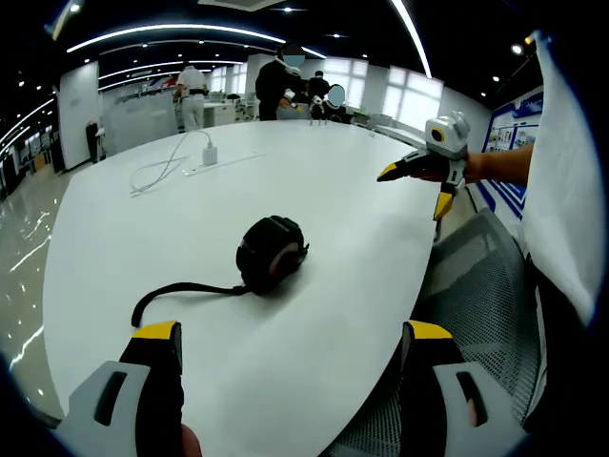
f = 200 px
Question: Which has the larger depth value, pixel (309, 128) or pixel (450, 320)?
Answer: pixel (309, 128)

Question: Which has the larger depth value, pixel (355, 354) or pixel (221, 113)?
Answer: pixel (221, 113)

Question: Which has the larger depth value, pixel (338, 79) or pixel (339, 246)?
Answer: pixel (338, 79)

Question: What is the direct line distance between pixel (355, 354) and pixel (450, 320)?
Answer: around 16.5 cm

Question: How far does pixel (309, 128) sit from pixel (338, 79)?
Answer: around 528.6 cm

